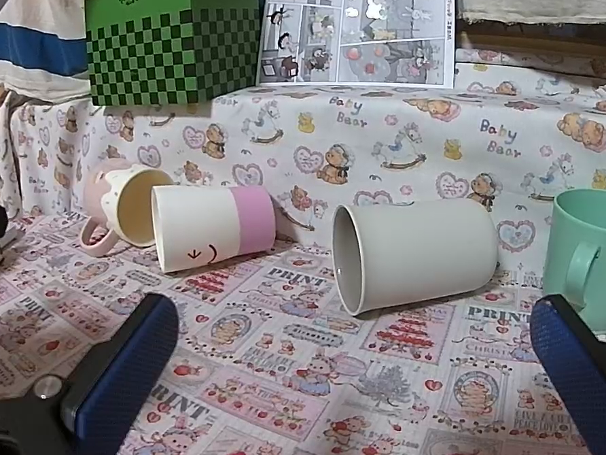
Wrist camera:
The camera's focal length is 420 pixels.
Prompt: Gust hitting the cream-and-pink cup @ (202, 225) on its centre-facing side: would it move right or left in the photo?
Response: Left.

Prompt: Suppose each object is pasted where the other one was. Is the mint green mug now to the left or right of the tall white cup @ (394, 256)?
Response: Left.

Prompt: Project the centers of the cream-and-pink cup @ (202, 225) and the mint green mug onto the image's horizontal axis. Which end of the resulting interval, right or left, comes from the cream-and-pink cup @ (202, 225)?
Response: Left.

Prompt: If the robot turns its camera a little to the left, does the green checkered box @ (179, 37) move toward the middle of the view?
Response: Yes.

